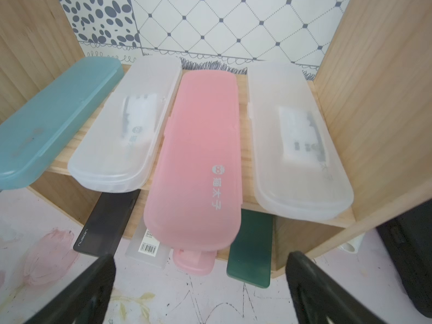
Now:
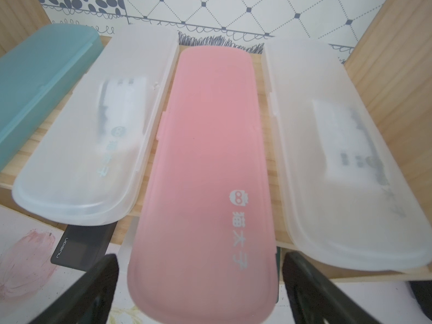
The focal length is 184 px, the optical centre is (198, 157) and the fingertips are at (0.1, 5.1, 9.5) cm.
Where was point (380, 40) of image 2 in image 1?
[332, 61]
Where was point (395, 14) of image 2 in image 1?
[339, 43]
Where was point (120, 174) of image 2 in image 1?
[138, 156]
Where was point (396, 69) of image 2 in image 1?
[340, 82]
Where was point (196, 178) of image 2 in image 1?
[190, 159]
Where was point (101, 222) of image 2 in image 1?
[125, 189]
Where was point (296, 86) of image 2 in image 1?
[268, 97]
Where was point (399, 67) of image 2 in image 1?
[341, 81]
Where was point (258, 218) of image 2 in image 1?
[230, 181]
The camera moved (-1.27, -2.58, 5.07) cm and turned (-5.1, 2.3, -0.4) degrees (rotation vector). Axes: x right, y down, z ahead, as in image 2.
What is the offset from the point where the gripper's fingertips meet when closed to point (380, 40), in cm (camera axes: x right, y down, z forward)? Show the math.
In image 1: (332, 61)
Lens distortion: small
With the camera's turn undone = (332, 61) rotated by (5.1, -2.3, 0.4) degrees = (328, 43)
Disparity in x = 328 - 380 = -52 px
Pixels from centre = 328 - 198 = 130 px
Depth = (focal length × move right - pixels from centre × move ahead) / disparity = (184 × (-1.27) - 130 × 5.07) / (-52) = (-233.68 - 659.1) / (-52) = -892.78 / (-52) = 17.2 cm
Right of the camera ≈ 17.2 cm
Down from the camera ≈ -10.2 cm
Offset = (right, down, depth) - fingertips = (17.2, -10.2, 17.2) - (0.1, 5.1, 9.5) = (17.1, -15.3, 7.7) cm
Between the fingers? no
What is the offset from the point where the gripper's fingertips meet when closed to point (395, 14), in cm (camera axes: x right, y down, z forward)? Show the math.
In image 1: (339, 43)
Lens distortion: small
With the camera's turn undone = (339, 43) rotated by (5.1, -2.3, 0.4) degrees = (337, 24)
Disparity in x = 337 - 395 = -58 px
Pixels from centre = 337 - 198 = 139 px
Depth = (focal length × move right - pixels from centre × move ahead) / disparity = (184 × (-1.27) - 139 × 5.07) / (-58) = (-233.68 - 704.73) / (-58) = -938.41 / (-58) = 16.2 cm
Right of the camera ≈ 17.5 cm
Down from the camera ≈ -11.7 cm
Offset = (right, down, depth) - fingertips = (17.5, -11.7, 16.2) - (0.1, 5.1, 9.5) = (17.4, -16.8, 6.7) cm
Between the fingers? no
